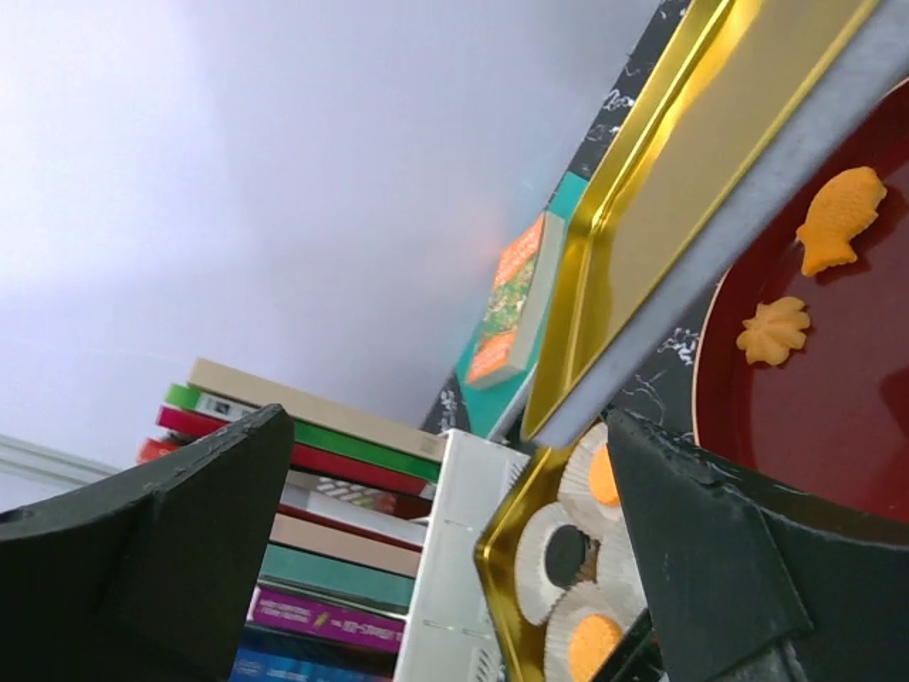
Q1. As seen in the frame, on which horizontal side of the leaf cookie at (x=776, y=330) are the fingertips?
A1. Left.

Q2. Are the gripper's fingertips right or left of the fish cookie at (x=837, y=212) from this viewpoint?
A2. Left.

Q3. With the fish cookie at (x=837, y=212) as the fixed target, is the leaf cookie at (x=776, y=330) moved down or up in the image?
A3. Up.

